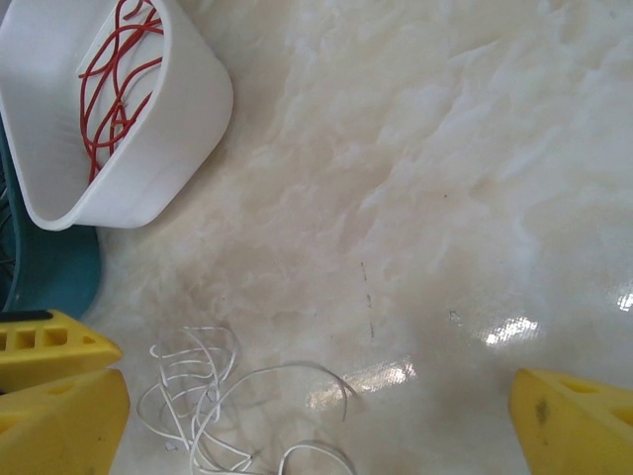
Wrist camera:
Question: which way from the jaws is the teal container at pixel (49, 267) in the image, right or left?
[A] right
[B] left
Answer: [B]

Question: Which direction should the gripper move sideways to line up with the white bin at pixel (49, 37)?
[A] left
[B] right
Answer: [A]

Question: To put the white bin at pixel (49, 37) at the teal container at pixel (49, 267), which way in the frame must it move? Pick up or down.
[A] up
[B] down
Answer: [B]

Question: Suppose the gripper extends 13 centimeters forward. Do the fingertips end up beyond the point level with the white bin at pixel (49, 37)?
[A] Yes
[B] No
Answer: [B]

